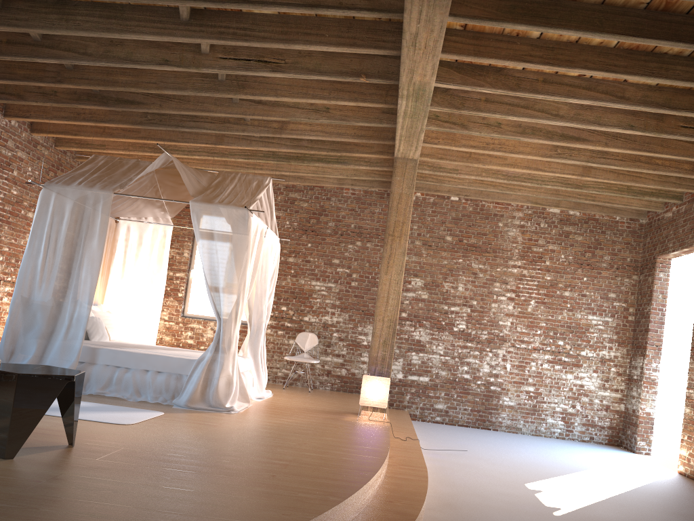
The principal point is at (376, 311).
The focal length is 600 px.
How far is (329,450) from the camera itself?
15.6ft

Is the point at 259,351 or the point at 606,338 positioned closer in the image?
the point at 259,351

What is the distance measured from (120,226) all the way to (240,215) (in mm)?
2756

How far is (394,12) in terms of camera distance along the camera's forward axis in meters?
4.48

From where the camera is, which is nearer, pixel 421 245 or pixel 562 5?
pixel 562 5

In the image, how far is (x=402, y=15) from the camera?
14.8 feet

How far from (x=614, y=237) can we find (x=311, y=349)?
207 inches

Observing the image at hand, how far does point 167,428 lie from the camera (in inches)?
191

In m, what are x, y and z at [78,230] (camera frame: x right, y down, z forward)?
(-3.13, -0.86, 6.25)

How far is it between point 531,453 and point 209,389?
4246 millimetres

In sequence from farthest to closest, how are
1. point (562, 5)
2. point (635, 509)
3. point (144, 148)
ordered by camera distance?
point (144, 148)
point (635, 509)
point (562, 5)

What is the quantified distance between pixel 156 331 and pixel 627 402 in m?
7.22

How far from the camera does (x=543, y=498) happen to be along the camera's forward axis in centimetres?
538

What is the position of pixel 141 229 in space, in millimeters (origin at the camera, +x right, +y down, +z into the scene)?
(-3180, -1116, 8084)

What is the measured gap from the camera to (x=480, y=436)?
8.80 meters

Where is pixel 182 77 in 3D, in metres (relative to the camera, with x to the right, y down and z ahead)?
(-2.05, -2.46, 6.27)

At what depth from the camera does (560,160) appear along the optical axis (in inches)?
291

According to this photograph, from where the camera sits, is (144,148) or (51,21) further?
(144,148)

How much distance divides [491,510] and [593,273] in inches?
238

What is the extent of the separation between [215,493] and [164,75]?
4818 mm

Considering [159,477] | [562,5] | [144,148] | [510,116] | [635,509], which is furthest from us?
[144,148]

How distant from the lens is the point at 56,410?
4966mm

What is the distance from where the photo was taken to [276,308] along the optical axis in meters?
9.75
